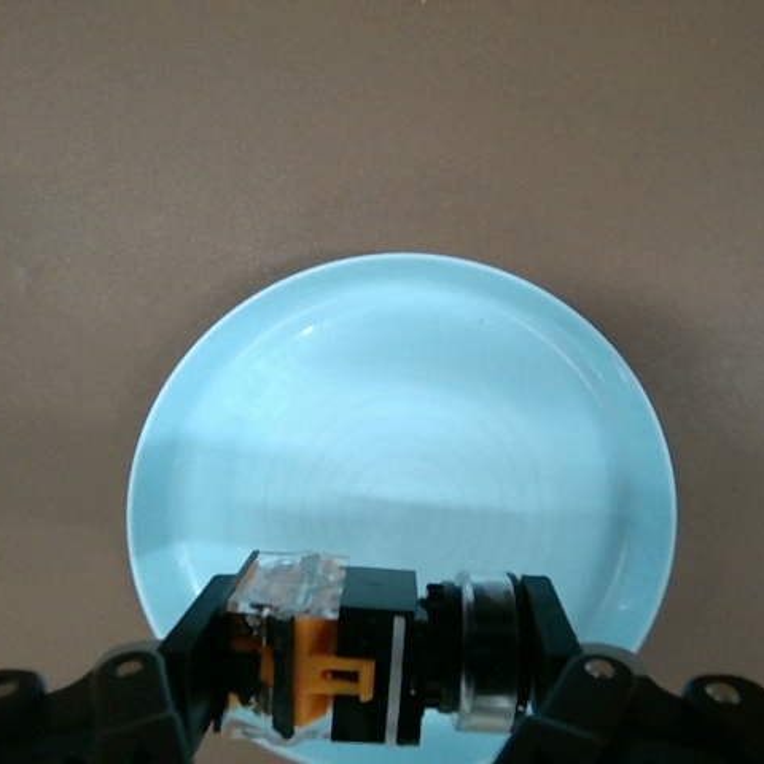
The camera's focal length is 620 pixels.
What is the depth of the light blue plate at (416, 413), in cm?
20.7
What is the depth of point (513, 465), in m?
0.218
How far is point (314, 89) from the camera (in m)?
0.205
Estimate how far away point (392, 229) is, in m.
0.212
